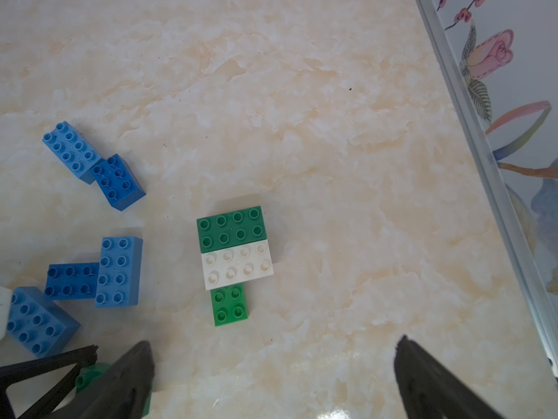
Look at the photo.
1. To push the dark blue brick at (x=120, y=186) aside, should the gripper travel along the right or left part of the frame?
left
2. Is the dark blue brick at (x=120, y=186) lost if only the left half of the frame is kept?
no
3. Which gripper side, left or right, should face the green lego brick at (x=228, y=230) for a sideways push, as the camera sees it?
left
